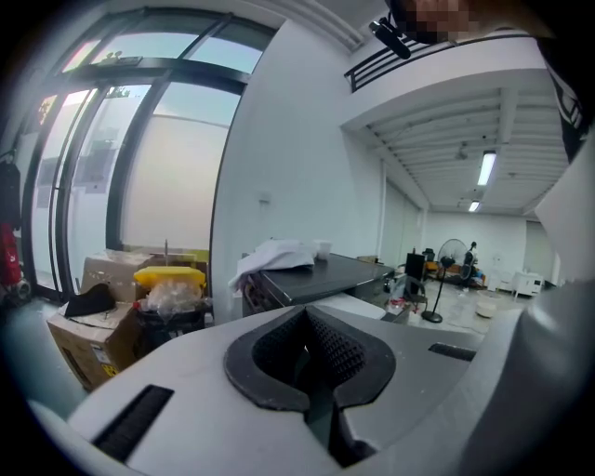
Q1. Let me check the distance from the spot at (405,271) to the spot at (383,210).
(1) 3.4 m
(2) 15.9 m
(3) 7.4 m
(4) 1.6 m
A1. 4

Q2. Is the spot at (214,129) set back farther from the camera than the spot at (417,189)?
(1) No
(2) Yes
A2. 1

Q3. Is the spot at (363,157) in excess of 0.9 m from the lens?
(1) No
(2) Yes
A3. 2

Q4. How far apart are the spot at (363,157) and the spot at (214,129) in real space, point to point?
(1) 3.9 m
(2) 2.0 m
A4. 2

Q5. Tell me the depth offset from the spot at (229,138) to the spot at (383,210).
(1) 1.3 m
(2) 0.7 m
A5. 1

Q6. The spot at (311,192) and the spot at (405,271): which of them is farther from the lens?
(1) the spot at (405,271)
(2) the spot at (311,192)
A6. 1

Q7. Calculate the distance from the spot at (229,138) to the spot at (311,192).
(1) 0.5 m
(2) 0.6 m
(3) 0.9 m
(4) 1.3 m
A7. 3

